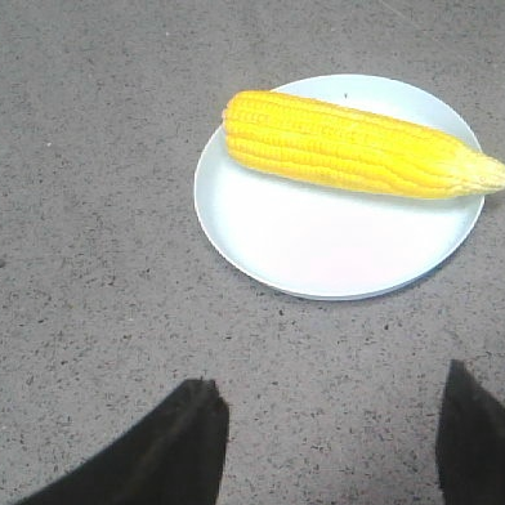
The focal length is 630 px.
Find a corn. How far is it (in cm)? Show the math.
Location: (298, 138)
Endpoints: (358, 190), (374, 113)
Size in pixels = √((374 − 358)² + (190 − 113)²) = 79 px
Real size ≈ 4.7 cm
Depth = focal length × real size ÷ size in pixels = 630 × 4.7 ÷ 79 = 37.5 cm
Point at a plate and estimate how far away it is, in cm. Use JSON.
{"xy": [312, 241], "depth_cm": 38.8}
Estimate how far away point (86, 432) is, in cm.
33.3
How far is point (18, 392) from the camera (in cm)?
34.9
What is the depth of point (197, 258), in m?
0.391
